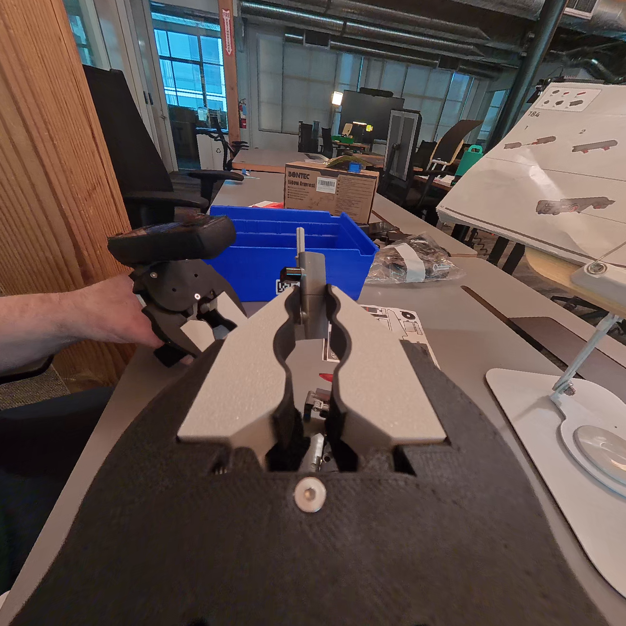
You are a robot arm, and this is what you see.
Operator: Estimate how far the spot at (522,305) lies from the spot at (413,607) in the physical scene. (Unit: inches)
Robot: 24.9
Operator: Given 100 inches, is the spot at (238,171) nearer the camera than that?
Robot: Yep.
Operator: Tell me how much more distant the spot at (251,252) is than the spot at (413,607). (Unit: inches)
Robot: 13.4
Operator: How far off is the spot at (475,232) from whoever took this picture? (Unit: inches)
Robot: 85.3
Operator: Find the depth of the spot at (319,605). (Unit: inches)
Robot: 1.5
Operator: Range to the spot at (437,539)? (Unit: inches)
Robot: 1.7
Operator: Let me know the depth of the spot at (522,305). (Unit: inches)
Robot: 20.5
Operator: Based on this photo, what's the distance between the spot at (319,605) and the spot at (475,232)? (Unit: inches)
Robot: 103.0
